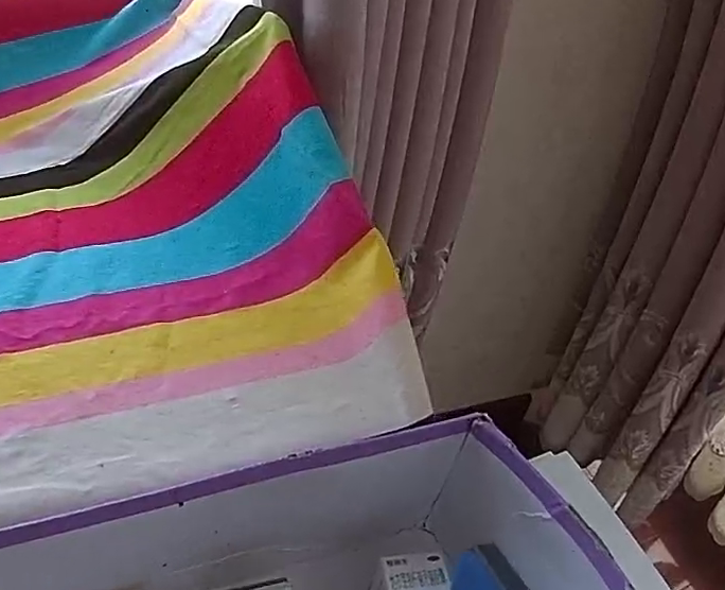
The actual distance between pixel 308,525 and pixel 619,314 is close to 74.8 cm.
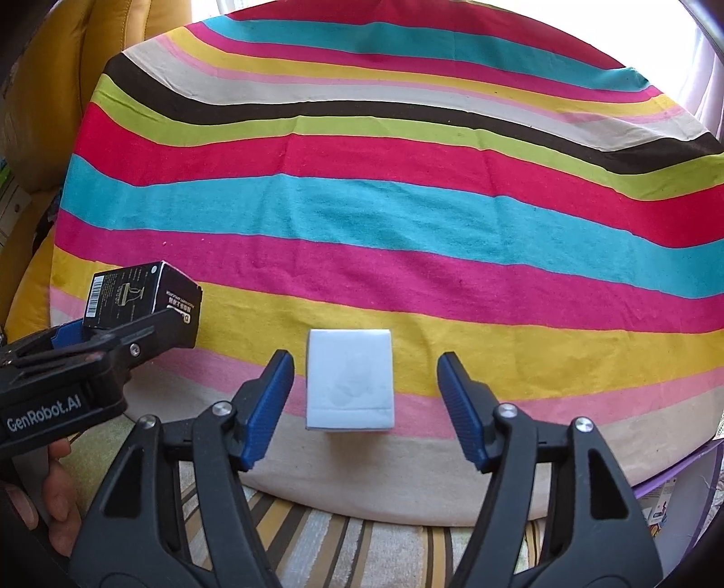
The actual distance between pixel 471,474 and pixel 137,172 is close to 43.0 cm.
